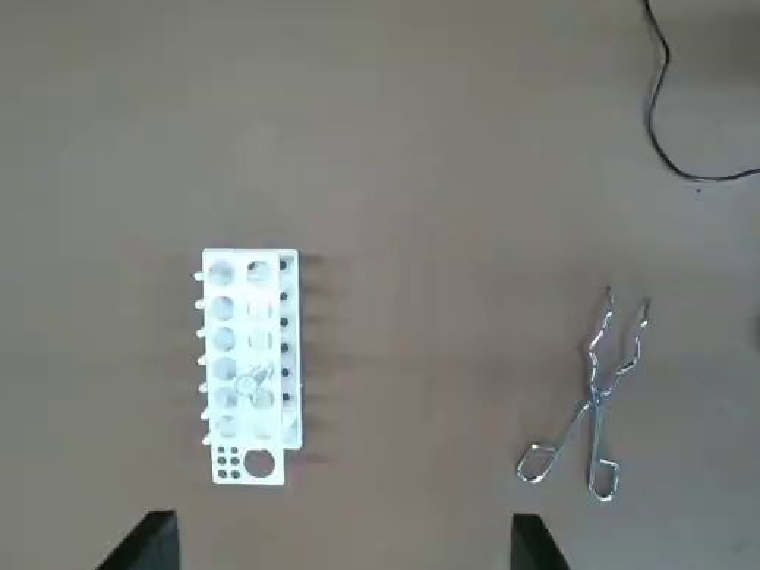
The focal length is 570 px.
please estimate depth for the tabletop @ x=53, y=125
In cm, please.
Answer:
58.7cm
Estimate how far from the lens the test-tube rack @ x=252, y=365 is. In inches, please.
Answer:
20.8in
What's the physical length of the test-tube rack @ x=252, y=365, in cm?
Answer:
22.5cm
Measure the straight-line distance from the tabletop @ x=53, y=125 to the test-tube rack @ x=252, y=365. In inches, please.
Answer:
13.3in
